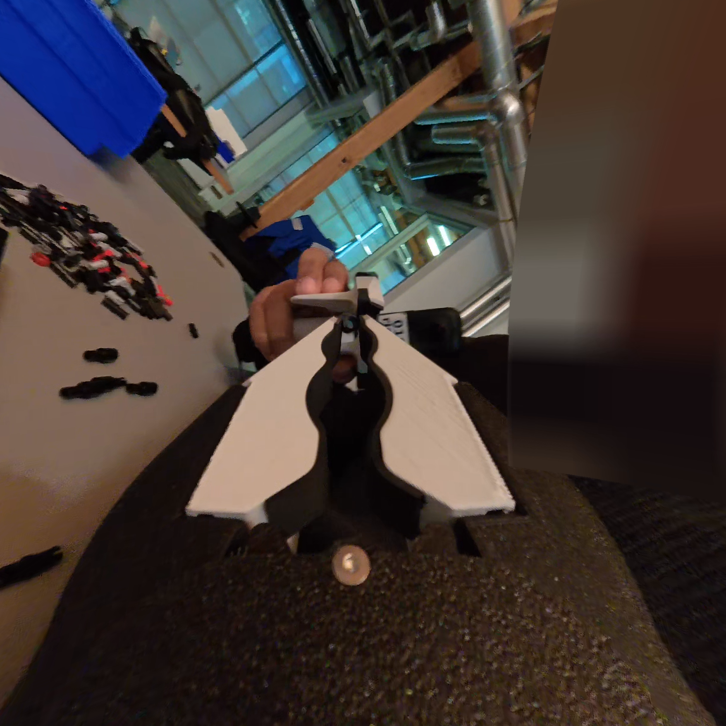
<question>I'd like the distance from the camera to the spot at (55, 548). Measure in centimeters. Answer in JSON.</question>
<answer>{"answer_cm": 10.2}</answer>
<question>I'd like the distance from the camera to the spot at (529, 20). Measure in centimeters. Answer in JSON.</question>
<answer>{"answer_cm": 225.8}</answer>
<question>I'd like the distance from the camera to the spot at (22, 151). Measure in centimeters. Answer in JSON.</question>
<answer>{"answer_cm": 23.5}</answer>
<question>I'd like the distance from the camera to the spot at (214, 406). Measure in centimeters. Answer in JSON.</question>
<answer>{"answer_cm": 8.7}</answer>
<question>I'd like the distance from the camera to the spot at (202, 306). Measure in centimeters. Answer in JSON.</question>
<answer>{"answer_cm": 35.6}</answer>
